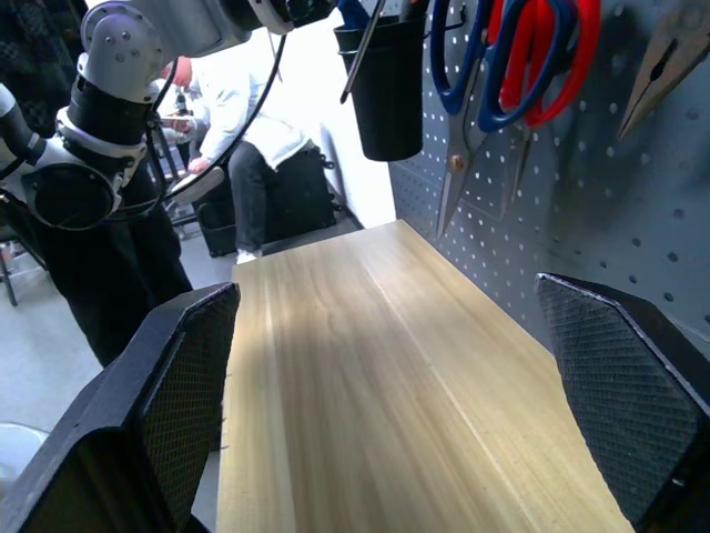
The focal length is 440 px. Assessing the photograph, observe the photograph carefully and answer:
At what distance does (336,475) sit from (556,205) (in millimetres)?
258

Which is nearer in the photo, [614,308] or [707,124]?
[614,308]

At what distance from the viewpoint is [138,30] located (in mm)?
299

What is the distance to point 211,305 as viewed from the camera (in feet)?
0.28

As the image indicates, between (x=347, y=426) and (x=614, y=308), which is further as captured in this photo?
(x=347, y=426)

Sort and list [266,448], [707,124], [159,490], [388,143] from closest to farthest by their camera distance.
[159,490], [707,124], [266,448], [388,143]

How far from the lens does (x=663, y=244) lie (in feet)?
0.81

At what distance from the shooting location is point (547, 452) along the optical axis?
29.4cm

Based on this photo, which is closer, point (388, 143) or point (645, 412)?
point (645, 412)

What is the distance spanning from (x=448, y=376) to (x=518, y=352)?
0.07 m

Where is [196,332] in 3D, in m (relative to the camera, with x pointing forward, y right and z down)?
(0.076, -0.026, 0.012)

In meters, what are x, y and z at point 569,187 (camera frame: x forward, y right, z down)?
(0.309, 0.157, -0.055)

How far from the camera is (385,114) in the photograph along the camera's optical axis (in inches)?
15.44

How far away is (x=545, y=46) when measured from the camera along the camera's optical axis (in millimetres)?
239

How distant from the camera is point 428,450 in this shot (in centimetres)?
31.6

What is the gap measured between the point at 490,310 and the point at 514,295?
36mm

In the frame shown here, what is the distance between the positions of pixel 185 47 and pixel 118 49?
46 mm

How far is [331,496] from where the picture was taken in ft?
0.97

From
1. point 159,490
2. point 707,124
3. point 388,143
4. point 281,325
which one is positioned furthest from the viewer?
point 281,325

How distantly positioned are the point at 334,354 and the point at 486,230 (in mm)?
207

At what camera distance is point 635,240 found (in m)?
0.27

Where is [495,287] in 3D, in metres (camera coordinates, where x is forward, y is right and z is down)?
(0.471, 0.158, 0.024)

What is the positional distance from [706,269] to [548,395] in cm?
15.3
